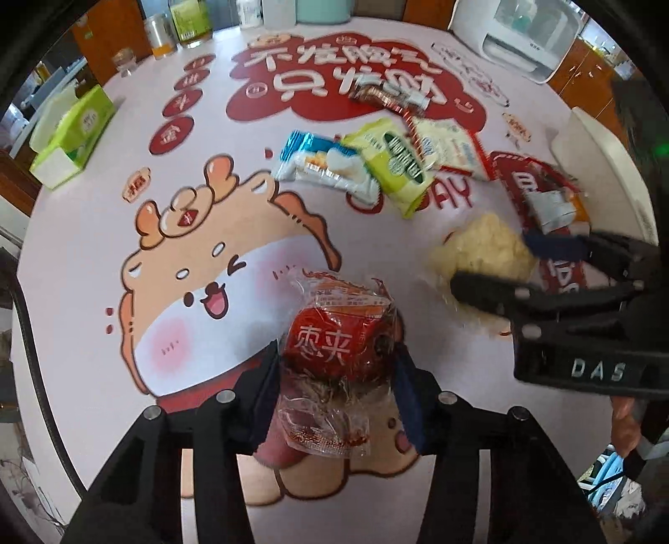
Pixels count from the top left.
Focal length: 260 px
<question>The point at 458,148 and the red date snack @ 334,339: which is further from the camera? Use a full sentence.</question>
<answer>Ranking the point at 458,148 and the red date snack @ 334,339 by depth, the farther comes out as the point at 458,148.</answer>
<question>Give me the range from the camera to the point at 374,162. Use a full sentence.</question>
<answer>The depth at the point at 374,162 is 155 millimeters.</answer>
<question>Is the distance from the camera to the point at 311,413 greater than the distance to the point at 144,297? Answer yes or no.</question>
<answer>No.</answer>
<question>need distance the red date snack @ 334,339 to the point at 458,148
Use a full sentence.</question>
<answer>Measured point to point, the red date snack @ 334,339 and the point at 458,148 are 204 millimeters apart.</answer>
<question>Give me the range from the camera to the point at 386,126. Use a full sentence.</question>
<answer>The point at 386,126 sits 156 millimeters from the camera.</answer>
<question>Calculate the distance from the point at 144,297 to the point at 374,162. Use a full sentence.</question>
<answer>The Euclidean distance from the point at 144,297 to the point at 374,162 measures 188 millimeters.</answer>
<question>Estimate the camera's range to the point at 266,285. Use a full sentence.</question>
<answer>From the look of it, the point at 266,285 is 160 millimeters from the camera.</answer>
